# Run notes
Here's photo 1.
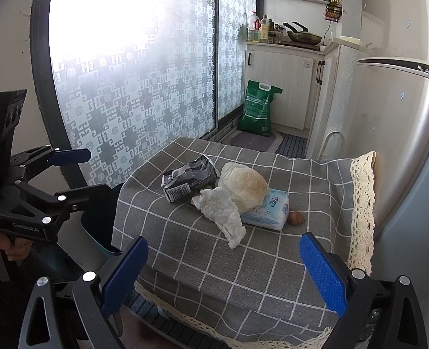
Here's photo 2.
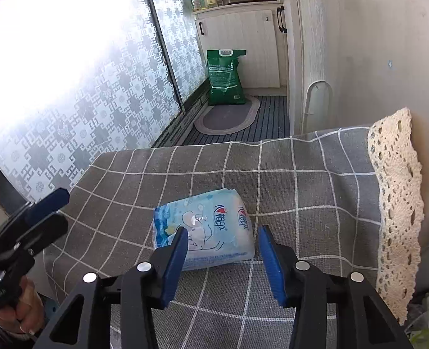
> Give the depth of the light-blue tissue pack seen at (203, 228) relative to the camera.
0.130 metres
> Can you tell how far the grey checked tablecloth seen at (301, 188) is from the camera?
0.148 metres
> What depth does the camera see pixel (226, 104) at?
1.299 metres
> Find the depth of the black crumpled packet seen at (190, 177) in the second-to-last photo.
0.240 metres
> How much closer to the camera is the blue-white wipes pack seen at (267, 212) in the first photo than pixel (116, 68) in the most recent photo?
0.360 metres
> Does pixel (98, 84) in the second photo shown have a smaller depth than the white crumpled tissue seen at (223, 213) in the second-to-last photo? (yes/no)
no
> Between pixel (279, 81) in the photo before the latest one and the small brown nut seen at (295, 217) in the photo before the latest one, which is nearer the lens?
the small brown nut seen at (295, 217) in the photo before the latest one
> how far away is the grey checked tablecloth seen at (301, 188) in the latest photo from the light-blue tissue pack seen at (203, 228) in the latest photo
0.087 metres
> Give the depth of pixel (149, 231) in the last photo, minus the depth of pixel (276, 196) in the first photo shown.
-0.067 metres
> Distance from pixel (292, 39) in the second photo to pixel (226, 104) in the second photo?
0.972 metres
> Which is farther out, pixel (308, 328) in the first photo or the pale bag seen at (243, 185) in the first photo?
the pale bag seen at (243, 185) in the first photo
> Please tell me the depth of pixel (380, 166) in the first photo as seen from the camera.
0.176 metres
